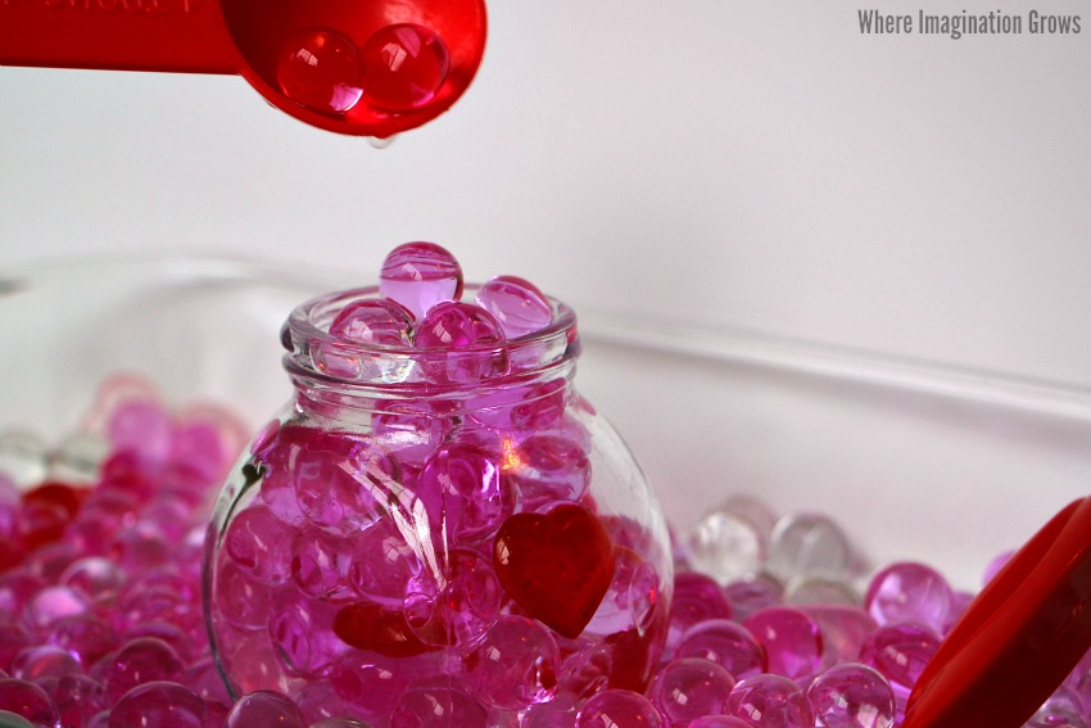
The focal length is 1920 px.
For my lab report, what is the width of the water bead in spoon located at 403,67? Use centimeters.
1.3 centimeters.
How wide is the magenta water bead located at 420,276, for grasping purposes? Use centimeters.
1.2 centimeters.
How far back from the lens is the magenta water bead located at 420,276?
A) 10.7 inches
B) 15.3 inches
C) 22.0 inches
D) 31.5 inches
A
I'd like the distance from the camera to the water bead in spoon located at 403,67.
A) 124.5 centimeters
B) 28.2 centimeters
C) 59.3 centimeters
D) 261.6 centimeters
B
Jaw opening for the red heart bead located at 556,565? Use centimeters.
1.6 centimeters.
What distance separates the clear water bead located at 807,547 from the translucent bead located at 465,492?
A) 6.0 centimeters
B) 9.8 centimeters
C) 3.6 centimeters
B
